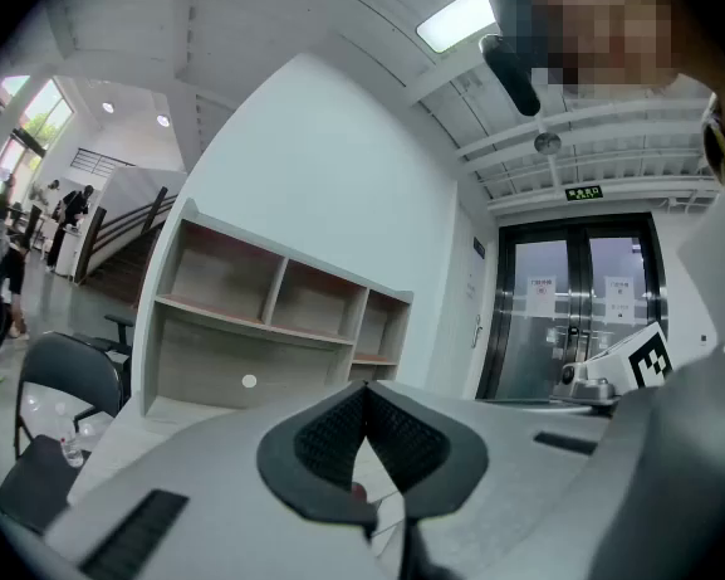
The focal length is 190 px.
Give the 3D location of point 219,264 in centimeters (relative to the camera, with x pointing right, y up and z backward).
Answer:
(-45.9, 8.1, -52.4)

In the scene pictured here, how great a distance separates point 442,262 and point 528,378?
5.840ft

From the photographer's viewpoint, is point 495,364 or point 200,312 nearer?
point 200,312

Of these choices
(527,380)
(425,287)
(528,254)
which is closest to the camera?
(425,287)

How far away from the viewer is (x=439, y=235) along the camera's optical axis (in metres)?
1.217

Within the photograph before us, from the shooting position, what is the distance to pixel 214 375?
0.504 metres

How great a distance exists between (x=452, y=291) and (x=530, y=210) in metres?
1.722

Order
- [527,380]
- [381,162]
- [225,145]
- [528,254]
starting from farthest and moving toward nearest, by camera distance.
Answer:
[528,254], [527,380], [381,162], [225,145]

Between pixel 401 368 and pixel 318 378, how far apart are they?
503 millimetres

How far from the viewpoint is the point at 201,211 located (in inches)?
18.83

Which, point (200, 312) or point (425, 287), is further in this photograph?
point (425, 287)

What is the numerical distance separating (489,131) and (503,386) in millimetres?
2646

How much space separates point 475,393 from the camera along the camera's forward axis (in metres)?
1.779

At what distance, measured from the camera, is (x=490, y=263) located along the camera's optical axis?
1927 millimetres

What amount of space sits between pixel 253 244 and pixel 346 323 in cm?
43.9

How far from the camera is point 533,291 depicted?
1768mm

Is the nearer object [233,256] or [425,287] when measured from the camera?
[233,256]

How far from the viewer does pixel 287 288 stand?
65.5 cm

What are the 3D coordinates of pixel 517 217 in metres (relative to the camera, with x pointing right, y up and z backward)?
(1.961, 0.935, -1.919)

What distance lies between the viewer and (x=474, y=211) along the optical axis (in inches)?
64.56

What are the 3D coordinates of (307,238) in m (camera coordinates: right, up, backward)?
(-0.211, 0.197, -0.697)

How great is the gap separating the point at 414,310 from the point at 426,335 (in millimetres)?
221

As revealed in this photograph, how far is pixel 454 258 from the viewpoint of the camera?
139.3 centimetres
